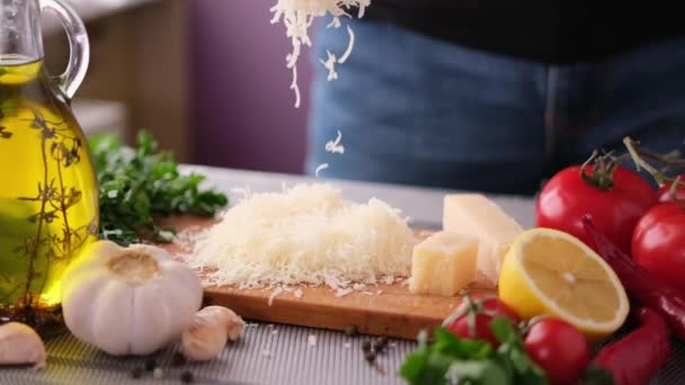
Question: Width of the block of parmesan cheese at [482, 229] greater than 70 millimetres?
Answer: No.

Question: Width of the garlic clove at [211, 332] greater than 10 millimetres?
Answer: Yes.

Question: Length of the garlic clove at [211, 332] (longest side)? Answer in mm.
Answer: Approx. 32 millimetres.

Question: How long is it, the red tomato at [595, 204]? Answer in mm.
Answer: Approx. 65 millimetres.

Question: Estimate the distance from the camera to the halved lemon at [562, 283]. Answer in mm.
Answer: Approx. 689 millimetres.

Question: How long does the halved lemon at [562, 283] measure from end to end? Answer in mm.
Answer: Approx. 67 millimetres.

